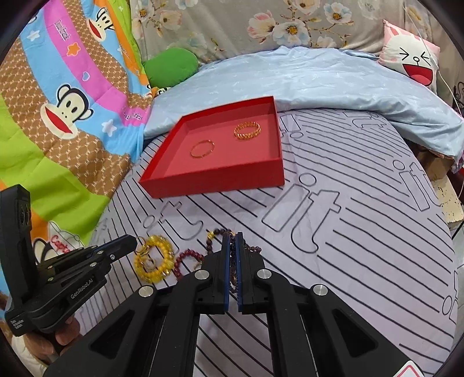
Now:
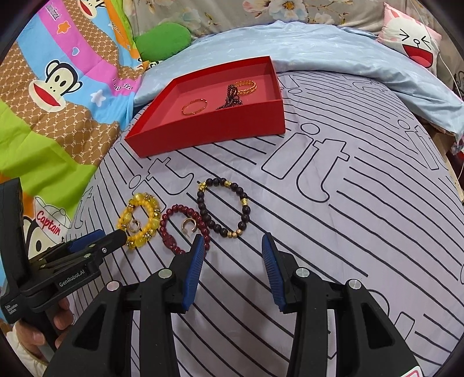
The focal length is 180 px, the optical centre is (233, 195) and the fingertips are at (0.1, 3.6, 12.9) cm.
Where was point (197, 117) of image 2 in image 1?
[206, 170]
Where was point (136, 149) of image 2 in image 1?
[148, 190]
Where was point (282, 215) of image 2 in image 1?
[276, 263]
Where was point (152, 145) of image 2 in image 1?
[164, 189]
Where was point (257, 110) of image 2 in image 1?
[259, 167]
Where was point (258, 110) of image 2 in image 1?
[260, 167]
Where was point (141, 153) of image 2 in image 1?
[154, 194]
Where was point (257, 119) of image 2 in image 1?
[259, 174]
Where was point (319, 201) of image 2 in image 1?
[309, 252]
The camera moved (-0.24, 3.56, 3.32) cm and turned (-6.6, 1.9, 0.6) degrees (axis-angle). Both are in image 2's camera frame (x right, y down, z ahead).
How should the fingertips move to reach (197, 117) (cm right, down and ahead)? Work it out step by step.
In image 1: (206, 170)
Lens distortion: too large to triangulate
Estimated depth: about 20.1 cm
Right of the camera: about -4.3 cm
Down from the camera: about -9.5 cm
Offset = (right, down, depth) - fingertips = (-4.3, -9.5, 20.1) - (0.1, 3.6, 12.9) = (-4.4, -13.1, 7.2) cm
Between the fingers? no
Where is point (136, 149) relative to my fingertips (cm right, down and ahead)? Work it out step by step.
In image 1: (148, 190)
Lens distortion: too large to triangulate
Estimated depth: about 25.6 cm
Right of the camera: about -15.8 cm
Down from the camera: about -7.5 cm
Offset = (right, down, depth) - fingertips = (-15.8, -7.5, 25.6) - (0.1, 3.6, 12.9) = (-15.9, -11.1, 12.7) cm
Between the fingers? no
